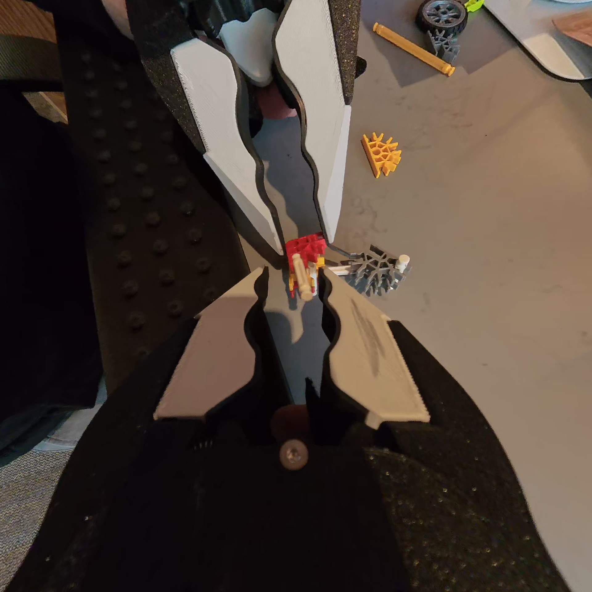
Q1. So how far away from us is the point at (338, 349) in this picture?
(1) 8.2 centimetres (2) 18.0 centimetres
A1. 1

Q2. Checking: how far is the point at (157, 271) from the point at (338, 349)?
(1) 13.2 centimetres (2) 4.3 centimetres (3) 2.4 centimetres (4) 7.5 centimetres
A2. 1

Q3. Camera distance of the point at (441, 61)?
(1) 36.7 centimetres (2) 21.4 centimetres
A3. 2

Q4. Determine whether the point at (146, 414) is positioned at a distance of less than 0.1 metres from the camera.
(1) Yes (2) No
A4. 1

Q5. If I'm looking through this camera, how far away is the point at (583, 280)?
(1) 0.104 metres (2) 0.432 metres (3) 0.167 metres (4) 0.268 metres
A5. 3

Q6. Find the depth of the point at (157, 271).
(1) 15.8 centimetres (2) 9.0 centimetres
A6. 1

